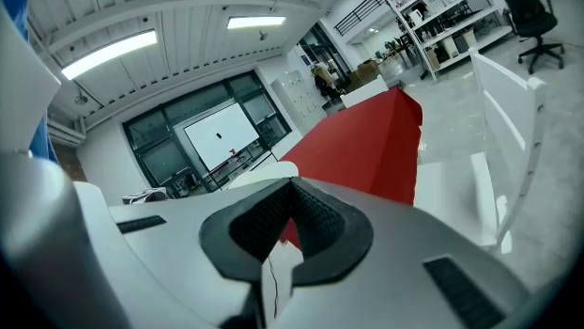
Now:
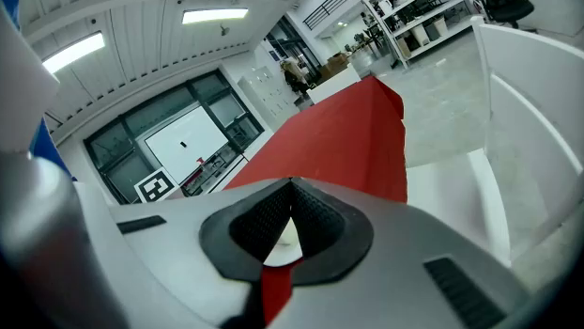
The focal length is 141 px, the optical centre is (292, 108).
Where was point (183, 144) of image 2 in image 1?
[219, 135]
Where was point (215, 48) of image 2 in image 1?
[252, 51]
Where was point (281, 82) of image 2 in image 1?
[311, 86]
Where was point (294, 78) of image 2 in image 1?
[324, 83]
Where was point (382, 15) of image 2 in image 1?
[413, 26]
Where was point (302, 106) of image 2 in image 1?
[330, 111]
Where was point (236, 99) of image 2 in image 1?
[267, 99]
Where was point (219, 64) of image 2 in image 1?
[254, 66]
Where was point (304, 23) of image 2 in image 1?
[335, 28]
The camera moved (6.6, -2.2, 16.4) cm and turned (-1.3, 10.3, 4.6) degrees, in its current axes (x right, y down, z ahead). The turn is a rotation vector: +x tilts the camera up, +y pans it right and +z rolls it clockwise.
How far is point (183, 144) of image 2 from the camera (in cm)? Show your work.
Same point in image 1: (219, 135)
Lens distortion: too large to triangulate
Depth by eye ≈ 183.7 cm
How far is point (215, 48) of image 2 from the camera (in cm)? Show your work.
Same point in image 1: (252, 51)
Lens distortion: too large to triangulate
Depth by eye ≈ 291.8 cm
